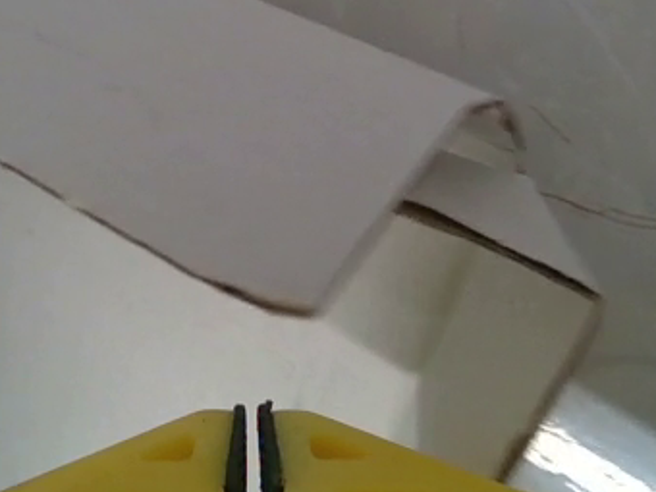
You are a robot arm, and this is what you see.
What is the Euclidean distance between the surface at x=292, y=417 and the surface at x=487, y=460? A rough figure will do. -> 4 cm
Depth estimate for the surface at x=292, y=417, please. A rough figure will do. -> 9 cm
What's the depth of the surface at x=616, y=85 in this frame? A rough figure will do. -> 10 cm
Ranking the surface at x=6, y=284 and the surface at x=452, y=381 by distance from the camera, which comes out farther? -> The surface at x=6, y=284
